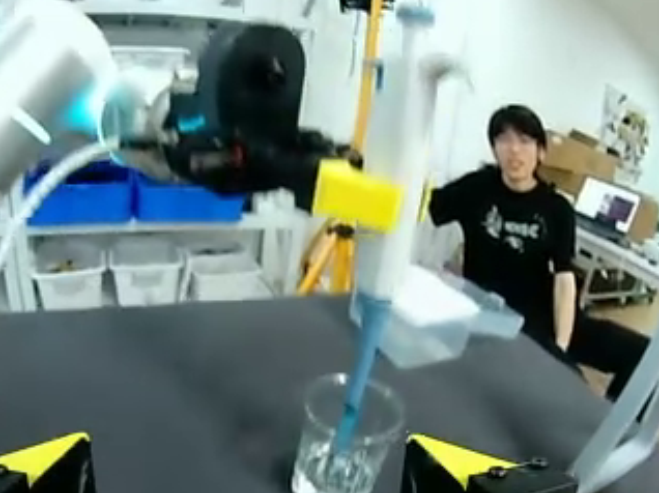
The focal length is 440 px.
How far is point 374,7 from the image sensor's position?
155.3cm

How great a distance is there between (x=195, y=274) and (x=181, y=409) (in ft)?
4.897

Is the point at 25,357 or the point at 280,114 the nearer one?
the point at 280,114

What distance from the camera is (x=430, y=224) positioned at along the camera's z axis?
109.36 inches

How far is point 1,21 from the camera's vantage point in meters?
1.059

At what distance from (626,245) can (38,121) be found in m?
2.029

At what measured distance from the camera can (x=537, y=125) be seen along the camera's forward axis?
1235mm

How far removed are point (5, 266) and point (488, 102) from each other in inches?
116.58

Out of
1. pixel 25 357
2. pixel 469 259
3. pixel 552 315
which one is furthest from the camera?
pixel 469 259

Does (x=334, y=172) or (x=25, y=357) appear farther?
(x=25, y=357)

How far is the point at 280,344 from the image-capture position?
0.466 meters

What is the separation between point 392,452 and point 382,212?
8.96 inches

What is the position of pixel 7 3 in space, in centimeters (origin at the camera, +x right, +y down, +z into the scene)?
(-106.0, -90.7, 104.6)

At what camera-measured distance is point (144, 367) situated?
382mm

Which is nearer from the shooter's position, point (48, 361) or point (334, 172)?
point (334, 172)

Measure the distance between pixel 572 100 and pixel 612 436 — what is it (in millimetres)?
3816

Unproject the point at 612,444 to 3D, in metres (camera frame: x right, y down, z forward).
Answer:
(0.239, 0.148, 0.274)

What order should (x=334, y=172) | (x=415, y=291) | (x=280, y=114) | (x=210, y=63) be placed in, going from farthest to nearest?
(x=415, y=291) > (x=280, y=114) > (x=210, y=63) > (x=334, y=172)

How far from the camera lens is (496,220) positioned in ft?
4.552

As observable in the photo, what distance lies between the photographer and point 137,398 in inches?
13.31

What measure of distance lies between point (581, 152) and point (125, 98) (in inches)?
137.45

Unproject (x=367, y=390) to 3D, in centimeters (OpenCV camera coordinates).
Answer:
(2.8, 9.6, 28.5)

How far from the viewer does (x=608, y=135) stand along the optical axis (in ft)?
11.984
